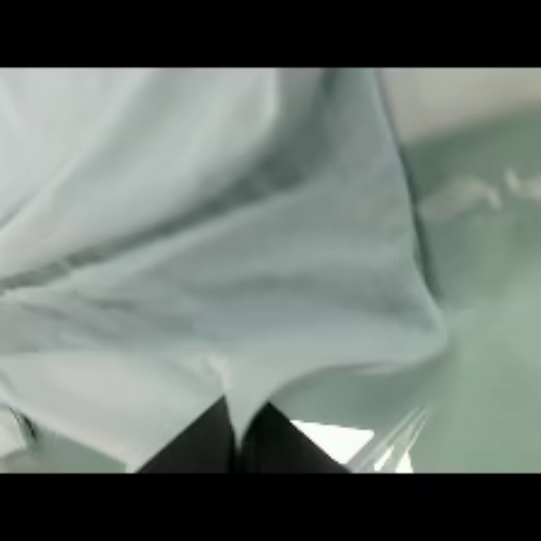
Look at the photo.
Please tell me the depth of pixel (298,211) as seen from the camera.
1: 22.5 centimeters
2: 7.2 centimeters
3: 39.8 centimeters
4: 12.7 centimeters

1

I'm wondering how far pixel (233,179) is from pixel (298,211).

3.1 centimeters

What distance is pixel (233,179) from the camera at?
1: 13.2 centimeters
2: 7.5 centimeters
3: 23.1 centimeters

3

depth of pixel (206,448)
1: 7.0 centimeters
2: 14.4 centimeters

2

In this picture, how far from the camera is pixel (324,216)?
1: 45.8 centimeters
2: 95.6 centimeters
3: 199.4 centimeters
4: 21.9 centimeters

4

